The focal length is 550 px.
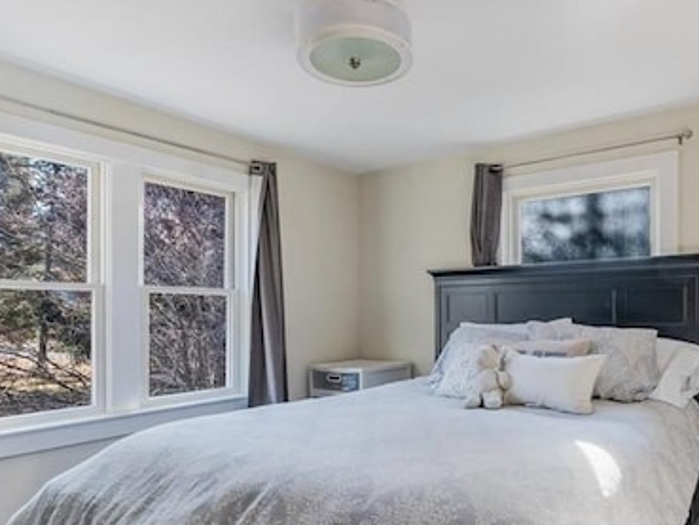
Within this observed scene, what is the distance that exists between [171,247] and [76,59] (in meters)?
1.16

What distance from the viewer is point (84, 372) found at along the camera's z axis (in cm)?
329

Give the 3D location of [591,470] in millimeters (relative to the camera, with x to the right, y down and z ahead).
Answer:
(679, 585, 1399)

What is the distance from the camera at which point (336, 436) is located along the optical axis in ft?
6.03

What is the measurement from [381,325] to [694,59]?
9.52ft

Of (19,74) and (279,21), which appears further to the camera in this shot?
(19,74)

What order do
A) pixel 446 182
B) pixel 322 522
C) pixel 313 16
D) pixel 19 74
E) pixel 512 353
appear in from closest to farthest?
1. pixel 322 522
2. pixel 313 16
3. pixel 512 353
4. pixel 19 74
5. pixel 446 182

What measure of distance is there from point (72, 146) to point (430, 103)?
6.32ft

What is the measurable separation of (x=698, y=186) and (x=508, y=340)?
141cm

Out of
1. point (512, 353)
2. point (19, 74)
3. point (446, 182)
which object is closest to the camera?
point (512, 353)

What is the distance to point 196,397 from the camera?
3665mm

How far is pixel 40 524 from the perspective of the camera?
1952mm

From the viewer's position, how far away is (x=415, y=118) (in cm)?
344

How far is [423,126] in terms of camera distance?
3.57m

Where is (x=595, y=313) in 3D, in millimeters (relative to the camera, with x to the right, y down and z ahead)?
(1503, 311, 3115)

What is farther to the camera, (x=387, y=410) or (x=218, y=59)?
(x=218, y=59)

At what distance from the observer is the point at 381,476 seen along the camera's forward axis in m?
1.39

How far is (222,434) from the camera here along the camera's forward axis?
1.91 m

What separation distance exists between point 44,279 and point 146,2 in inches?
62.4

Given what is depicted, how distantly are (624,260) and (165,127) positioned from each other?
2.86 m

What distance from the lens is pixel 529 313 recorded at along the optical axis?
3418 millimetres

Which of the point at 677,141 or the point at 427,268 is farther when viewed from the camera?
the point at 427,268

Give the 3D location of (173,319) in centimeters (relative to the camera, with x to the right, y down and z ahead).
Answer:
(-107, 37, 366)
